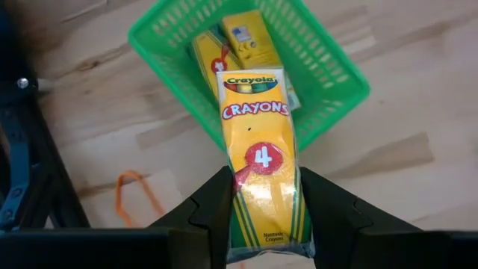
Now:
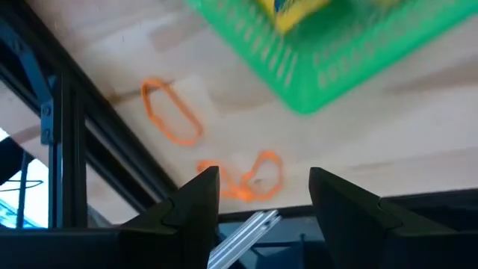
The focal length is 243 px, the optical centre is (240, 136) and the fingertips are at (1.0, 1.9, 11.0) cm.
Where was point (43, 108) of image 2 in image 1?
[13, 190]
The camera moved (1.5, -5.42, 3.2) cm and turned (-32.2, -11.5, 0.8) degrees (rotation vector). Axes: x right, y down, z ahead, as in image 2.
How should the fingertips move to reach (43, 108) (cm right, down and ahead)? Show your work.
Match in image 1: (13, 190)
Lens distortion: small
With the camera's turn undone = (13, 190) rotated by (32.2, 11.5, -0.8) degrees = (85, 54)
Parallax in y = 54 - 108 = -54 px
Pixels from centre = 54 - 136 = -82 px
Depth = (focal length * move down - pixels from centre * move ahead) / parallax = (243 * (-5.42) - (-82) * 3.2) / (-54) = (-1317.06 - (-262.4)) / (-54) = -1054.66 / (-54) = 19.5 cm
Right of the camera ~ -16.0 cm
Down from the camera ~ -2.3 cm
Offset = (right, down, depth) - fingertips = (-16.0, -2.3, 19.5) - (1.0, 1.9, 11.0) = (-17.0, -4.2, 8.5) cm
Would closing now pinch that exact spot? no
